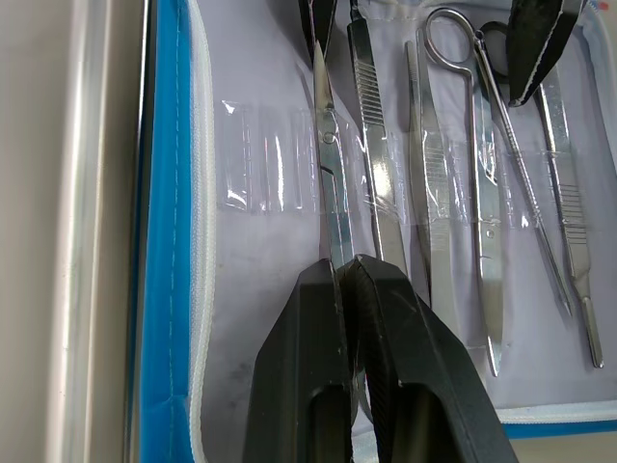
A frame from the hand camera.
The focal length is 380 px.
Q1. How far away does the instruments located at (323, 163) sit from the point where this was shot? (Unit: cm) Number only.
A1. 11.5

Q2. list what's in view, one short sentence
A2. Black gripper jaws, several silver metal instruments, clear plastic holding loops, and a blue-edged case with a white zipper.

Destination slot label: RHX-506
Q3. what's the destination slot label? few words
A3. RHX-506

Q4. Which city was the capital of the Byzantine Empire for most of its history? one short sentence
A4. Constantinople was its capital for most of its history.

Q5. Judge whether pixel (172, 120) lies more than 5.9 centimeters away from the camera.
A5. yes

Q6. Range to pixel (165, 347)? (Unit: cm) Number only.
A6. 7.4

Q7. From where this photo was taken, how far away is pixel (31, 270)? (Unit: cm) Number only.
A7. 11.5

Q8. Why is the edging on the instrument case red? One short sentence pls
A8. The edging is blue, not red.

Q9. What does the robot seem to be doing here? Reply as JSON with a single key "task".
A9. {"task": "picking up or placing a metal instrument in a zippered tool case"}

